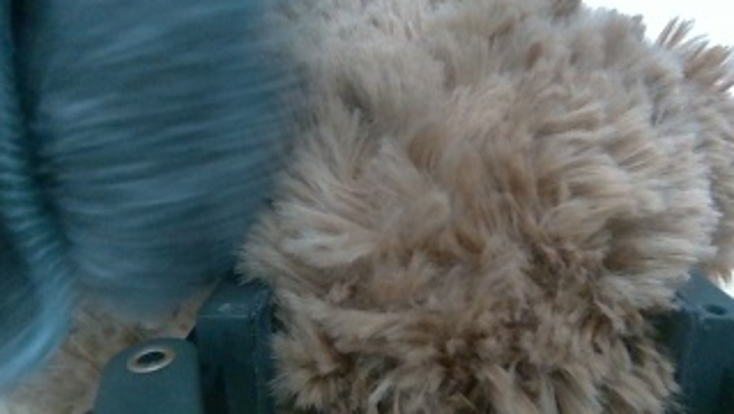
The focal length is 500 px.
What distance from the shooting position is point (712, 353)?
6.4 cm

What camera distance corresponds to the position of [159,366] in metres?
0.064

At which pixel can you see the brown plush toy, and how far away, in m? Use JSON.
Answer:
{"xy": [495, 242], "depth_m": 0.066}

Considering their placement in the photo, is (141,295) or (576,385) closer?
(576,385)

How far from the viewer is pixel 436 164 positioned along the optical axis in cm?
7.1

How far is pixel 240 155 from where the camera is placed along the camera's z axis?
7.9 centimetres

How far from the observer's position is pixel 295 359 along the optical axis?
0.070 metres

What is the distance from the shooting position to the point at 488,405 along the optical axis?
6.3cm

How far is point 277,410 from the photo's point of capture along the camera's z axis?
0.235ft

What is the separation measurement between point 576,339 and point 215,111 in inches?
2.40

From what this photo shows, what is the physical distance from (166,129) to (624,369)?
0.245 ft

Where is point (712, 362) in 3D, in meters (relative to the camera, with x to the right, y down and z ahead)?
(0.048, 0.021, 0.064)

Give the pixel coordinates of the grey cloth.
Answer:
(67, 152)

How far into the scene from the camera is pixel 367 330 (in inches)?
2.60

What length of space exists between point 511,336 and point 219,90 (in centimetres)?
5.4

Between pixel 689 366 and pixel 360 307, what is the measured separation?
0.151ft

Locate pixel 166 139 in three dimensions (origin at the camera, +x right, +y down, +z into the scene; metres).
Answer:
(-0.030, -0.010, 0.079)
